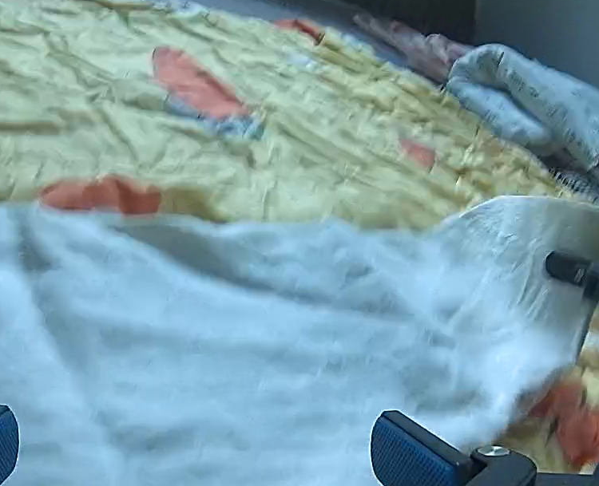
Input: How far is the point at (93, 114) from where the picture was taken? Roughly is fine. Tell me briefly.
Output: Looks like 42 cm.
Input: I need to know which is nearer the camera, the point at (188, 37) or the point at (325, 11). Answer in a sentence.
Output: It's the point at (188, 37).
Input: How far is the point at (154, 41) from where the picture was taken? Roughly is fine. Tell me briefly.
Output: About 64 cm from the camera.
Input: Taking the point at (159, 146) as the reference, how far behind it is the point at (454, 9) in depth? Roughly is fine. Answer in a sentence.
Output: I'd say 168 cm.
Input: The point at (129, 481): more than 30 cm from the lens or not? Return a boolean.
Output: False
